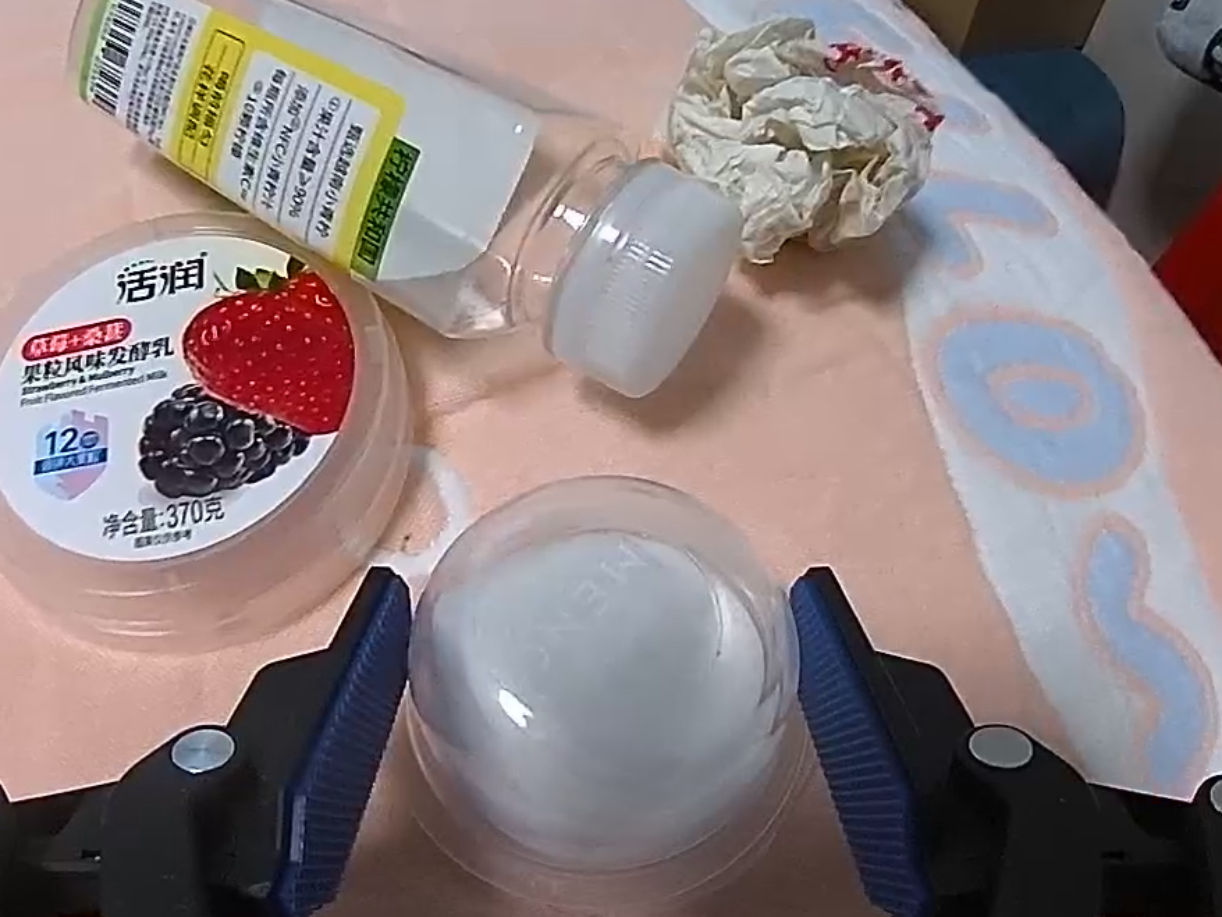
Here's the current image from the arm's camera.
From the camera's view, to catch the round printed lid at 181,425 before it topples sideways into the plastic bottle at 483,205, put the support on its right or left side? right
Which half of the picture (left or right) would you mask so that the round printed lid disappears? left
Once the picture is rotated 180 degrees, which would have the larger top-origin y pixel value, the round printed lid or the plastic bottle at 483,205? the plastic bottle
